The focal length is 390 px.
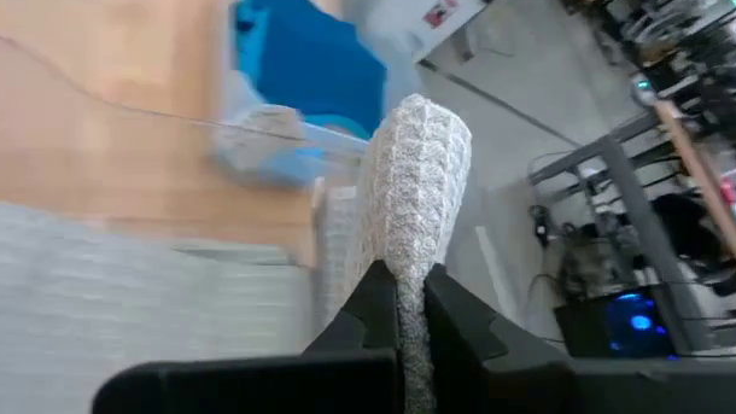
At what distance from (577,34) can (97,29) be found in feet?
19.703

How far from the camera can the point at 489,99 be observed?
2641mm

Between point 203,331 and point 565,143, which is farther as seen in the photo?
point 565,143

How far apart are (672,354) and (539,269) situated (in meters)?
0.688

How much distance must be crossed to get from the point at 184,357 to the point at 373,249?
14.8cm

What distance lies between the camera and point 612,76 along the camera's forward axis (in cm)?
524.1

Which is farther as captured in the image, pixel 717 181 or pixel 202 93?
pixel 717 181

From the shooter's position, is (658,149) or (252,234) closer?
(252,234)

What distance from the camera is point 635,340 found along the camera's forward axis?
1829mm

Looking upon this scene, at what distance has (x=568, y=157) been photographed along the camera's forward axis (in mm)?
2440

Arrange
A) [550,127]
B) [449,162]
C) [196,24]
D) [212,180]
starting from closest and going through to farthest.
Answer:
1. [449,162]
2. [212,180]
3. [196,24]
4. [550,127]

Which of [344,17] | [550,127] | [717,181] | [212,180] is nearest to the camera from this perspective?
[212,180]

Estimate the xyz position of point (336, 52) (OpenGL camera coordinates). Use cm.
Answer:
(-2.3, 11.4, -28.9)

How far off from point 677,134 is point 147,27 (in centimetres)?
236.3

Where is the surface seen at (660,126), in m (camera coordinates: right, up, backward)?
(1.599, 0.442, -2.098)

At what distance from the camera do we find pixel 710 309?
1880 mm

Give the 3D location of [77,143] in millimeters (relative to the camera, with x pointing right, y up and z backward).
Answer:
(-155, 34, -210)

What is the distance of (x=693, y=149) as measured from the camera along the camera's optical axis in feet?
6.108

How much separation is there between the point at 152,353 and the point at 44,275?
0.059 m

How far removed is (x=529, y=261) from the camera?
2134 mm

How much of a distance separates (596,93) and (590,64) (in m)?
0.568

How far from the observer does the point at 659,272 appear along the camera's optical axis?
1991mm

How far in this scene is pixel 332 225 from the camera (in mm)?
284
